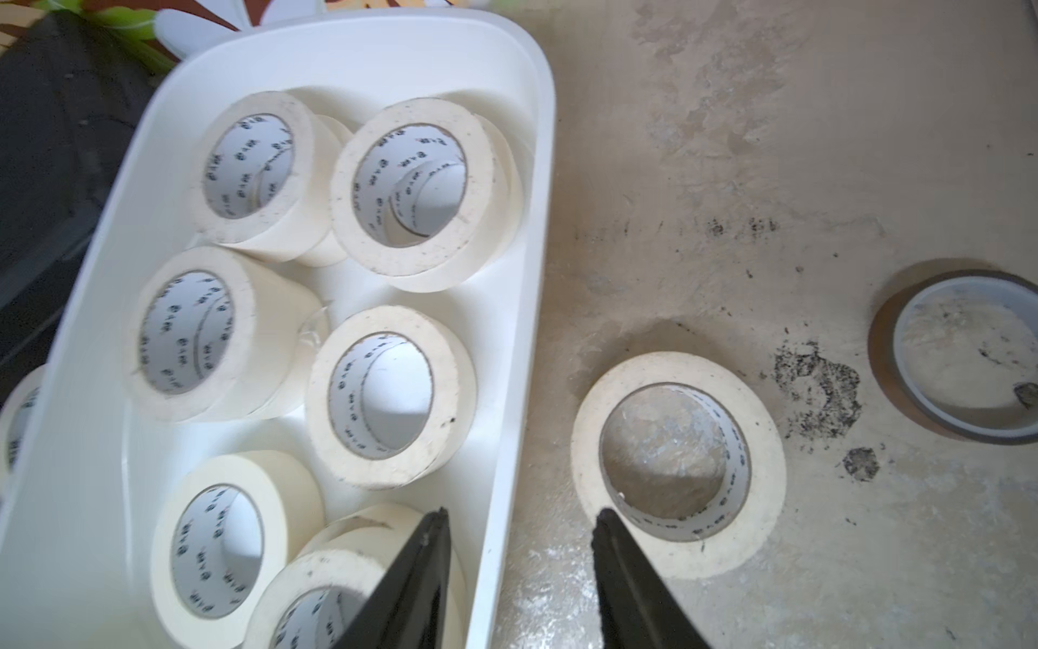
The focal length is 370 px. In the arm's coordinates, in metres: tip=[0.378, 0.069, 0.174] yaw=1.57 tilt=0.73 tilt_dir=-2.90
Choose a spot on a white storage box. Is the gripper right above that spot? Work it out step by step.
White storage box: at (522, 337)
Going straight down, the gripper lands at: (569, 463)
Gap right in the image ~ -0.013 m
Gap up in the image ~ 0.063 m
Image right, in the arm's axes = (cos(yaw), sin(yaw)) = (cos(1.57), sin(1.57)) = (0.001, 1.000)
Image up, in the arm's axes = (-sin(yaw), cos(yaw)) = (-1.000, 0.001)
Move = gap right * image right + gap up * image up = -0.013 * (0.001, 1.000) + 0.063 * (-1.000, 0.001) = (-0.063, -0.013) m
Goal = tip + move = (0.378, 0.069) + (-0.063, -0.013) = (0.315, 0.056) m
Length of the move = sqrt((-0.063)**2 + (-0.013)**2) = 0.064 m
Lined up (within 0.02 m)? 0.064 >= 0.02, so no
